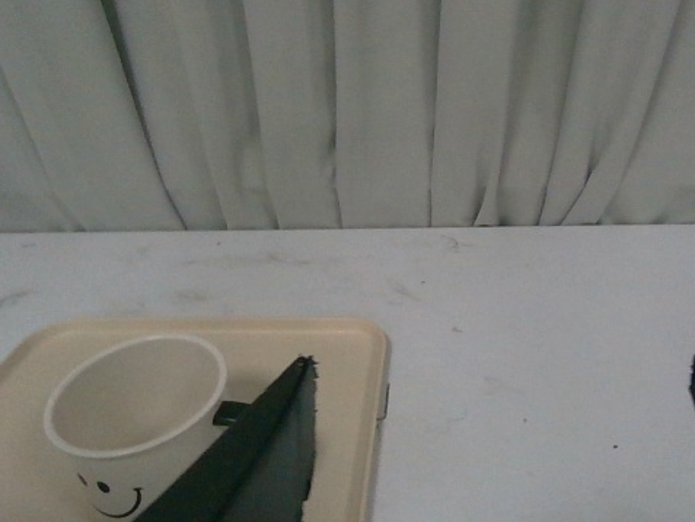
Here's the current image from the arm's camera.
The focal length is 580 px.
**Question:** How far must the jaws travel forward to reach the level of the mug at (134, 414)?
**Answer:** Around 7.4 in to go.

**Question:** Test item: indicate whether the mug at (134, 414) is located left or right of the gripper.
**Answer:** left

